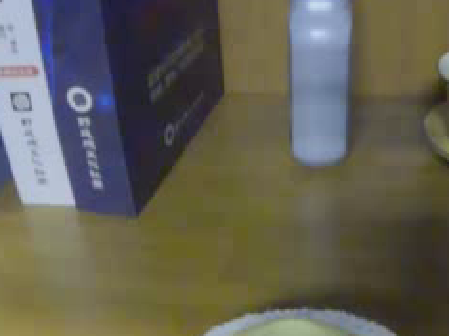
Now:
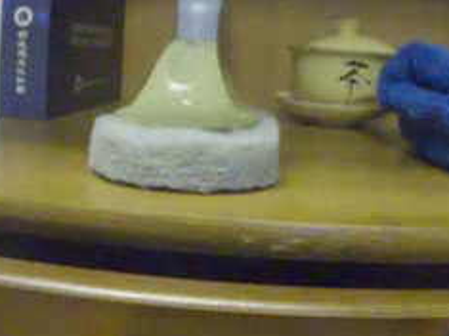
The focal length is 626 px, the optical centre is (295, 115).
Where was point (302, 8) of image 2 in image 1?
out of view
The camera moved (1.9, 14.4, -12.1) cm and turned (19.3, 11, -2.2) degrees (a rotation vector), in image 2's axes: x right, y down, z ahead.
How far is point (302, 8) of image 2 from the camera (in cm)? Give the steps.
In image 1: out of view, so can't triangulate
Depth by eye ≈ 53.8 cm
